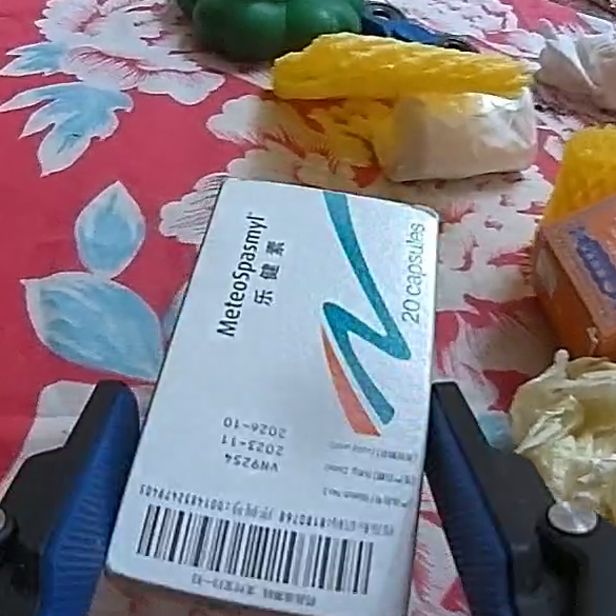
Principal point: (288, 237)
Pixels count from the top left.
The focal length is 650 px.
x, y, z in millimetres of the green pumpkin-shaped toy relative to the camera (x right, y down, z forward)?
(-14, -101, 282)
